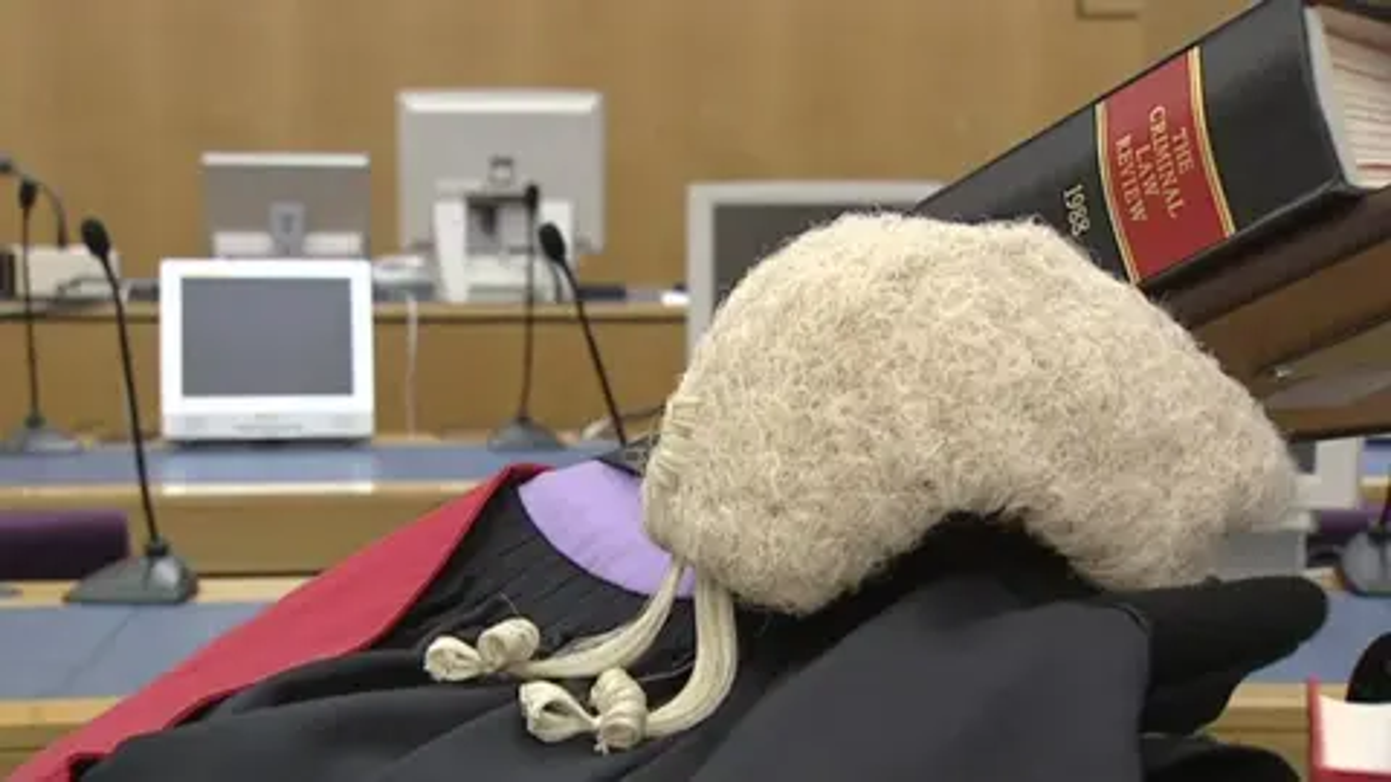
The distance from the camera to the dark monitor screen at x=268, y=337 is 403.2 centimetres.
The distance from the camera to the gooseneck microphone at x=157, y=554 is 296.6 centimetres.
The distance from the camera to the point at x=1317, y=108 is 184.7 centimetres.
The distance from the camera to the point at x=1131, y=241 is 191.0 centimetres.
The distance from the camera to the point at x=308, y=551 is 350.4 centimetres.
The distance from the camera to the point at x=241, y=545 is 350.6 centimetres.
